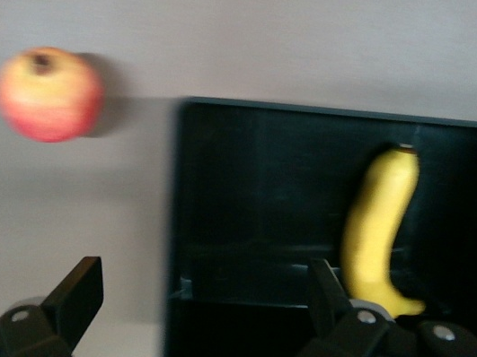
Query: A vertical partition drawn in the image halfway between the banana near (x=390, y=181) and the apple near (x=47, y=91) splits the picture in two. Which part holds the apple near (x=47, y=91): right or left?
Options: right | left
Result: left
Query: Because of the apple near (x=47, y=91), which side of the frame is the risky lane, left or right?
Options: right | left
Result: left
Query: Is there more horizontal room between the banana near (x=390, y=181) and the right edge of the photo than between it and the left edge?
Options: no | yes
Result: no
